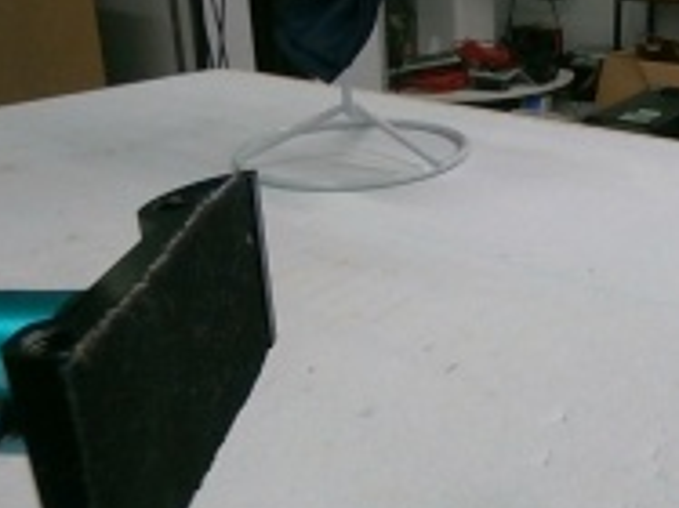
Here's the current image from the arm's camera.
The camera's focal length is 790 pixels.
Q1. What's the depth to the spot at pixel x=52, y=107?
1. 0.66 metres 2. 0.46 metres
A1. 1.

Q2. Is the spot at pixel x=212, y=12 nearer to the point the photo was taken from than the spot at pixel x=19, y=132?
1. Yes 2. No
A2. 2.

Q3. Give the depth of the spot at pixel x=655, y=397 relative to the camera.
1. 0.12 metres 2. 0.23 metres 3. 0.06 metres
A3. 2.

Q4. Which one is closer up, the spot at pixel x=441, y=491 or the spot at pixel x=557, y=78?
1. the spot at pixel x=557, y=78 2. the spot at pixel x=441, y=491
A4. 2.

